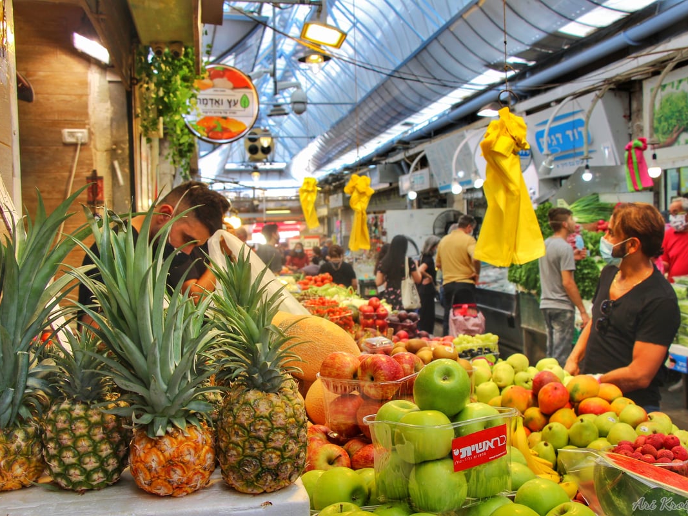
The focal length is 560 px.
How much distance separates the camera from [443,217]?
13.1m

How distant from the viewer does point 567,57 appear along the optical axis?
26.7ft

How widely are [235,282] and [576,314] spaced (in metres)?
7.14

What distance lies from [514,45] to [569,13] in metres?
1.07

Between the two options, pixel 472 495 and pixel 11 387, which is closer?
pixel 11 387

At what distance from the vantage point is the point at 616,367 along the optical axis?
13.3ft

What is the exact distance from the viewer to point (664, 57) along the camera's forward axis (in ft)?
21.8

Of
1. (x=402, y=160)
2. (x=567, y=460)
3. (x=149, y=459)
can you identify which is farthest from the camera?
(x=402, y=160)

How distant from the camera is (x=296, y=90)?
12450 millimetres

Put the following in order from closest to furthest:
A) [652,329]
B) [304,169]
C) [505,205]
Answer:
[652,329], [505,205], [304,169]

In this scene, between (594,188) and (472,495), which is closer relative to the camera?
(472,495)

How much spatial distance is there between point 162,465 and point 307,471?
90 centimetres

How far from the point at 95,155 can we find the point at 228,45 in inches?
261

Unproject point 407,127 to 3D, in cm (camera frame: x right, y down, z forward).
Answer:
(158, -324, 1387)

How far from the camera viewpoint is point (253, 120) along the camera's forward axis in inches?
271

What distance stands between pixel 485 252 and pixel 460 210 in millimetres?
8607

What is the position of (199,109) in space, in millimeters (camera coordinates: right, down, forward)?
(-1818, -1869, 6957)

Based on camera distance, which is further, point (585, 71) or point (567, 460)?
point (585, 71)

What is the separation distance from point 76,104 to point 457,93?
6.97 metres

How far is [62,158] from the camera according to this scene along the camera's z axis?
473 centimetres

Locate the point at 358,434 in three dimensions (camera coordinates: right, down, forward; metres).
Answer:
(0.06, 0.75, 2.36)

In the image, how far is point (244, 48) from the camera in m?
12.0

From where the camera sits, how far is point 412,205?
1690cm
